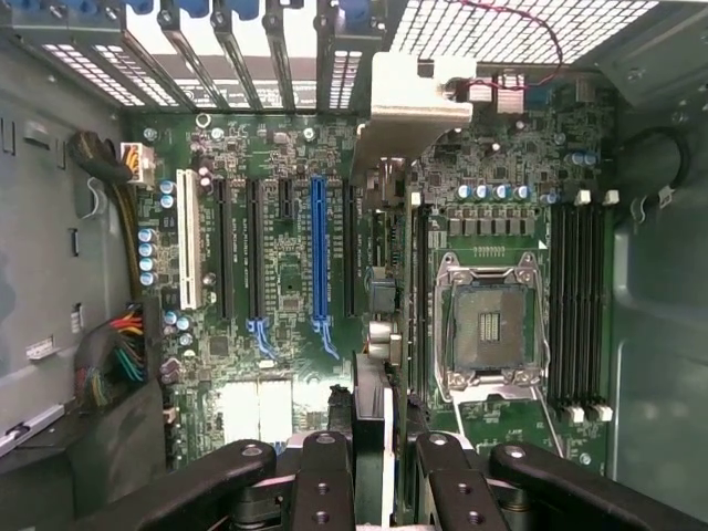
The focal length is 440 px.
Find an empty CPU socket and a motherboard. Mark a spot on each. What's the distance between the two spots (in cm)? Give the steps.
Empty CPU socket: pixel (487, 321), depth ≈ 29.9 cm
Motherboard: pixel (277, 365), depth ≈ 28.8 cm
Difference across the image ≈ 14.5 cm
Depth difference = 29.9 − 28.8 = 1.1 cm
Straight-line distance = √(difference across the image² + depth difference²) = √(14.5² + 1.1²) = 14.5 cm
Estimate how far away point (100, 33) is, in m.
0.169
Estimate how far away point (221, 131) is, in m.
0.278
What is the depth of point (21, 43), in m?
0.177
